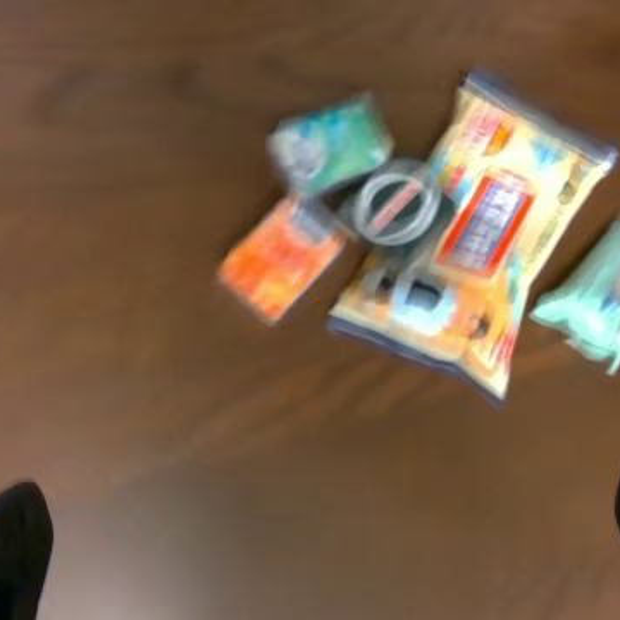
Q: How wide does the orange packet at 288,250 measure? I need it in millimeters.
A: 53 millimetres wide.
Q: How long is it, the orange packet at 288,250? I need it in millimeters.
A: 87 millimetres end to end.
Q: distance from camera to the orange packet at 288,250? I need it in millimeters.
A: Approximately 384 millimetres.
